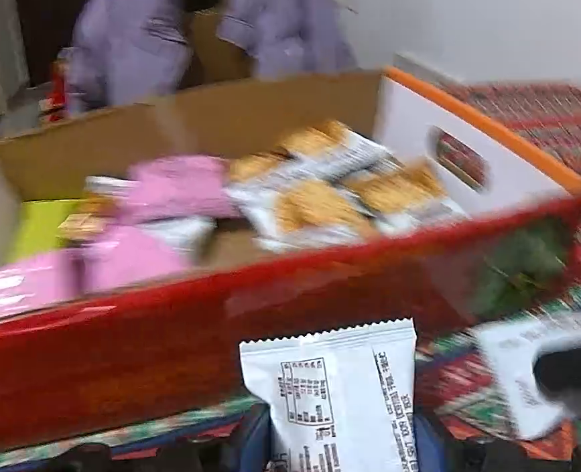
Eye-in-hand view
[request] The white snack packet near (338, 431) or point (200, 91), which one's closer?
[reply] white snack packet near (338, 431)
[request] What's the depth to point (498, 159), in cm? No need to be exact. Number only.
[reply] 27
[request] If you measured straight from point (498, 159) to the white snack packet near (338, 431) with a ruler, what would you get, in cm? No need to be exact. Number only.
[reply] 20
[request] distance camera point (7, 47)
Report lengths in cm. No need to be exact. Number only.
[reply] 358
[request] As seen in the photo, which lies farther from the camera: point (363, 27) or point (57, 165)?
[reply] point (363, 27)
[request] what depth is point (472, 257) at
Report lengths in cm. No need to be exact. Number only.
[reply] 20
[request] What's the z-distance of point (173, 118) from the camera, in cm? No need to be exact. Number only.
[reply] 36
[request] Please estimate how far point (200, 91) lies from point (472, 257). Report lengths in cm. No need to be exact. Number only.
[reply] 24
